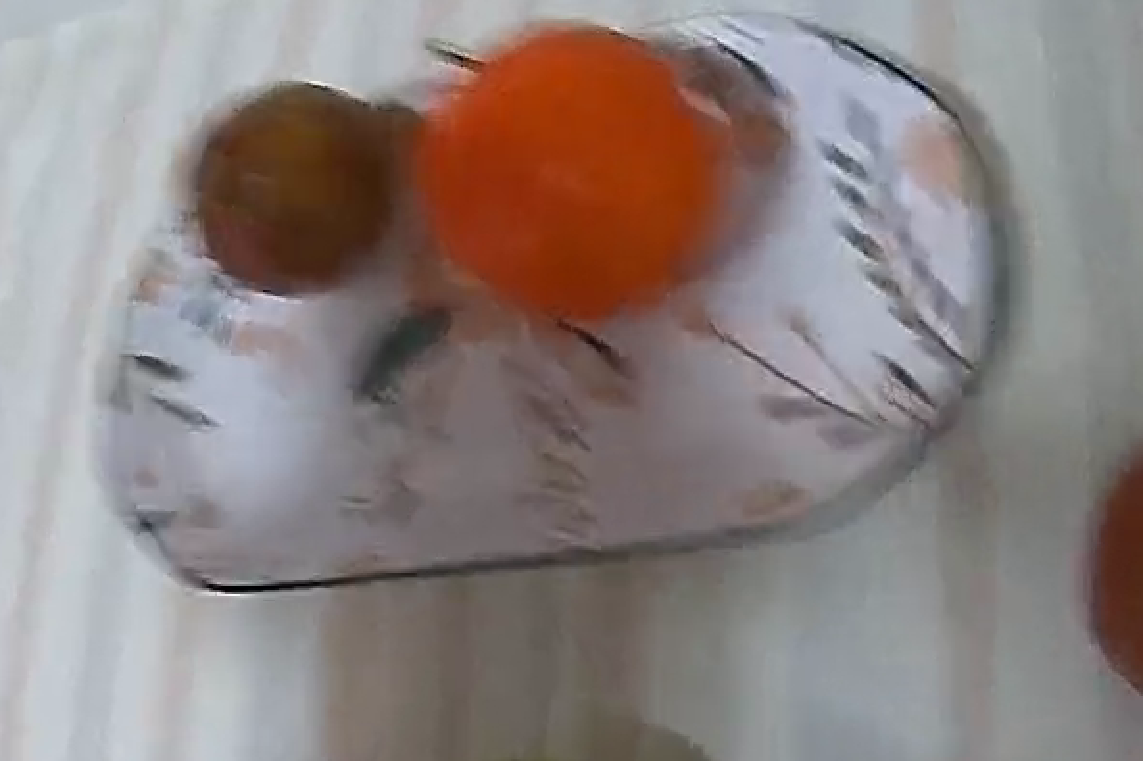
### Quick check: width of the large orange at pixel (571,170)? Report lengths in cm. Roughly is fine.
It measures about 7 cm.

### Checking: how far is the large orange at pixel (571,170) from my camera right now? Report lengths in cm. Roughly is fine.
That's 27 cm.

